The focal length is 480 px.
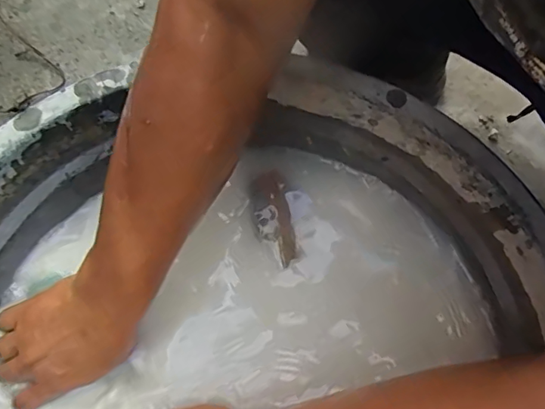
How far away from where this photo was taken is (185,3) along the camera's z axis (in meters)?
0.265

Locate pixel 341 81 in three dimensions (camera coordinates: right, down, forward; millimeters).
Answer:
(59, -105, 405)

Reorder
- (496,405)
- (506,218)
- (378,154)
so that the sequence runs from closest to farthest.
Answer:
(496,405), (506,218), (378,154)

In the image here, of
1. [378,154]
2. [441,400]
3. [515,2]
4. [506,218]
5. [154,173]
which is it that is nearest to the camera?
[515,2]

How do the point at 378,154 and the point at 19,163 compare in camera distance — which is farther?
the point at 378,154

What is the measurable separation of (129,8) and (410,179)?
0.506 m

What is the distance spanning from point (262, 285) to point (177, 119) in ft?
0.710

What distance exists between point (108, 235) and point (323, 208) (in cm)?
21.3

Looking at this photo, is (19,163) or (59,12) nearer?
(19,163)

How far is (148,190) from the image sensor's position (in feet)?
1.048

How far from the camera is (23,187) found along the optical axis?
413mm

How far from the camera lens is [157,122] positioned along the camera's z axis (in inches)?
11.70

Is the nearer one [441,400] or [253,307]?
[441,400]

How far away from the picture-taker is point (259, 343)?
44.9 cm

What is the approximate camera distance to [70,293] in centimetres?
39.1

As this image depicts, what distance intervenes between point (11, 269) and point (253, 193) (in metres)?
0.235

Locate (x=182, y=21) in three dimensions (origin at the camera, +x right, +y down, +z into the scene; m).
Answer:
(-0.051, -0.104, 0.271)

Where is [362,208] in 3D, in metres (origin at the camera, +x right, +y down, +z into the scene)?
(0.089, 0.004, 0.473)

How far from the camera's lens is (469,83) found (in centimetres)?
69.3

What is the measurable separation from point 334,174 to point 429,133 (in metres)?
0.109

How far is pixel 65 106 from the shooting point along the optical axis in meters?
0.392

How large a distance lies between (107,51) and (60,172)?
321mm

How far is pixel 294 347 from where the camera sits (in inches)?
17.72
